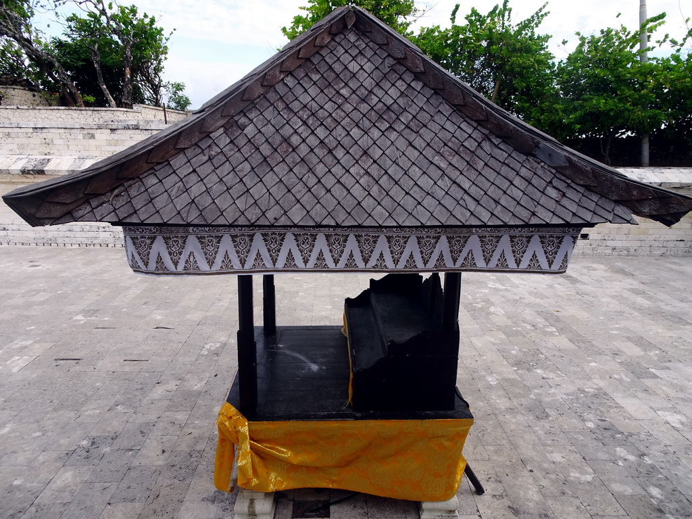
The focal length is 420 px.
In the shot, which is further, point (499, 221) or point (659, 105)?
point (659, 105)

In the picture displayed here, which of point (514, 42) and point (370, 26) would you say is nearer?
point (370, 26)

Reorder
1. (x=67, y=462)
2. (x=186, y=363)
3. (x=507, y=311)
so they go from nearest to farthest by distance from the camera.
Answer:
(x=67, y=462) → (x=186, y=363) → (x=507, y=311)

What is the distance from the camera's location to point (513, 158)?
9.46 feet

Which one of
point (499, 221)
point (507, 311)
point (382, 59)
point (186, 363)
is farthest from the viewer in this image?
point (507, 311)

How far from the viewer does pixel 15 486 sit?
11.9ft

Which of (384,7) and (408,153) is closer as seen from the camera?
(408,153)

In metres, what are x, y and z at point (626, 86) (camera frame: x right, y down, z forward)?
(8.08, -4.98, 12.23)

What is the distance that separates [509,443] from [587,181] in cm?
283

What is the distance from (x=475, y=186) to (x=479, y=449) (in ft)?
9.22

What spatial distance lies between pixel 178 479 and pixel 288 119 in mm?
3219

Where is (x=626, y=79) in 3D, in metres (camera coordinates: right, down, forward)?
(8.09, -5.19, 12.22)

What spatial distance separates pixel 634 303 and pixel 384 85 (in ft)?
25.1

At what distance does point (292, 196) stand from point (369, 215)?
0.51m

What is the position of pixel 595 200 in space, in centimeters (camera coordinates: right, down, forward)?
(161, -38, 273)

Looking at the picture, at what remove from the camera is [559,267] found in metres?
2.88

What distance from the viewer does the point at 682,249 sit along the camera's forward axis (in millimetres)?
11398

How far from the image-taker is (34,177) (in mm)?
10773

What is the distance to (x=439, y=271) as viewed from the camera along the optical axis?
2883 mm

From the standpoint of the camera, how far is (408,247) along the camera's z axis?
277 cm

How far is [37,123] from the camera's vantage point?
11.6 metres

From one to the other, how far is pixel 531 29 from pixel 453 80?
46.9ft

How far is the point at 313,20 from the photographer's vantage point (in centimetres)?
1619
